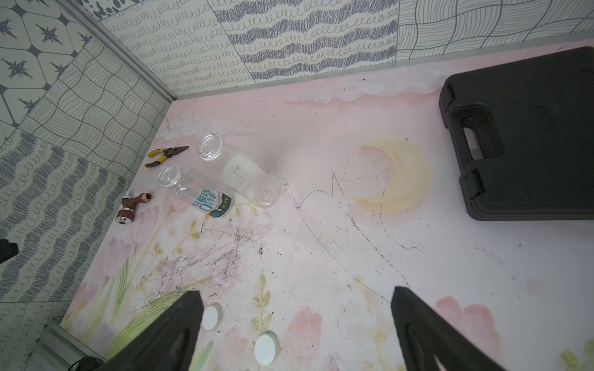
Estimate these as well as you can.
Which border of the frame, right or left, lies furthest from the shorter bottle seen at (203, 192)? right
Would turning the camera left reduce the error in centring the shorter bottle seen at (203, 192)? yes
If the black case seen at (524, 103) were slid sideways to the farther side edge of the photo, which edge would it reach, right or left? left
